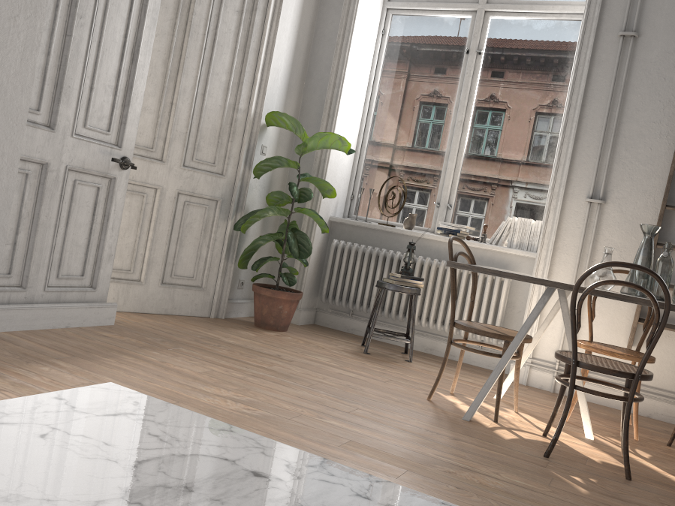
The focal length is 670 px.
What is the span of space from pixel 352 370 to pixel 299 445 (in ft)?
5.22

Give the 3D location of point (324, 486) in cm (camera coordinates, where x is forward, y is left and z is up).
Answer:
(111, 2, -39)

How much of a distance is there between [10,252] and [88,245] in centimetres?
51

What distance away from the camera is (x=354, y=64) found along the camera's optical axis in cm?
559

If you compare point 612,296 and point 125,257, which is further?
point 125,257

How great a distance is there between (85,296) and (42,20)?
5.05ft

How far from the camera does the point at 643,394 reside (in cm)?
440

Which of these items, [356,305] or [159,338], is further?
[356,305]

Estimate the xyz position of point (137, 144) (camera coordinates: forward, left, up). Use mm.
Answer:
(4509, 1357, 734)

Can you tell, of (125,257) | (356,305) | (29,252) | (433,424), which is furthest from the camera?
(356,305)

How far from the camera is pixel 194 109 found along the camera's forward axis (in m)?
4.74

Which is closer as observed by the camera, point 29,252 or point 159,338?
point 29,252

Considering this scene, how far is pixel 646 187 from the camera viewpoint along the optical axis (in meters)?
4.46

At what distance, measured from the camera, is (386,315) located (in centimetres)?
532

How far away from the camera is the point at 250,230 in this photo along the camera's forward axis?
531 centimetres

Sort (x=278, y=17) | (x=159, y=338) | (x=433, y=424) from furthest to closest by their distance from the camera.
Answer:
(x=278, y=17)
(x=159, y=338)
(x=433, y=424)

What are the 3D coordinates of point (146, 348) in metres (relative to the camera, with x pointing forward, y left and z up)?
(3.63, 1.04, -0.52)

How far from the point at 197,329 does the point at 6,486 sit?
11.9ft

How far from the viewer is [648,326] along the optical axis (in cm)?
399

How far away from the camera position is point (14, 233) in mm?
3439

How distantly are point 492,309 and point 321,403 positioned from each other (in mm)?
2174

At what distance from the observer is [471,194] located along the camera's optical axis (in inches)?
216

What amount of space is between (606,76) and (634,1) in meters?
0.53
